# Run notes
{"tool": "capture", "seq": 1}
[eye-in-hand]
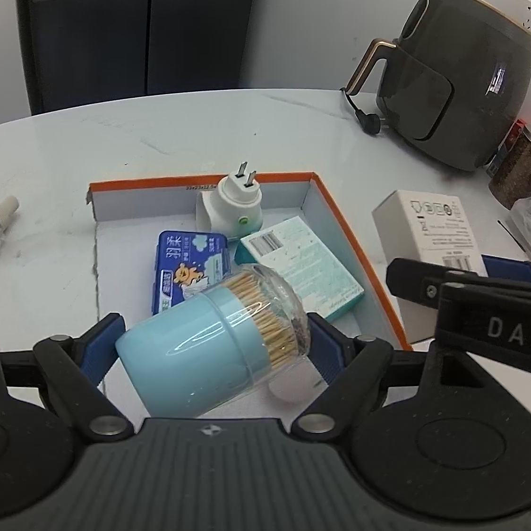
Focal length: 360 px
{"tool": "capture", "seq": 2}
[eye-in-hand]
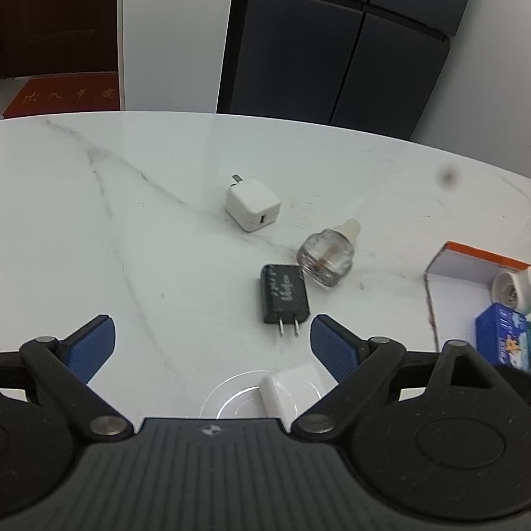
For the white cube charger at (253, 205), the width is 0.05 metres.
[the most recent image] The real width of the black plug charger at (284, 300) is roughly 0.04 metres.
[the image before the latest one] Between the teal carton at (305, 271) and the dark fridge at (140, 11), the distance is 1.14 metres.
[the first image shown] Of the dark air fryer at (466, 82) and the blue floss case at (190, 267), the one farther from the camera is the dark air fryer.
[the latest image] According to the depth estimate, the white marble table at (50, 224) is 0.31 metres from the camera.
